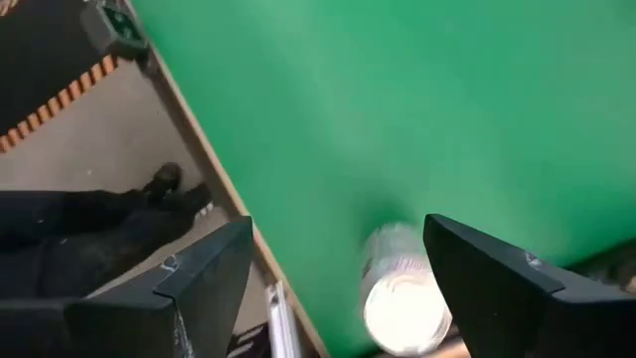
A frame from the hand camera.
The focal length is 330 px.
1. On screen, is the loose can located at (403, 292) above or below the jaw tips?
below
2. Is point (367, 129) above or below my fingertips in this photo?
above
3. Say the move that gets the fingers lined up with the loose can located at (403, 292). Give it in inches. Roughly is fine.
right: 2 in / down: 4 in
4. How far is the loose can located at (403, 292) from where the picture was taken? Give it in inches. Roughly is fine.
9 in
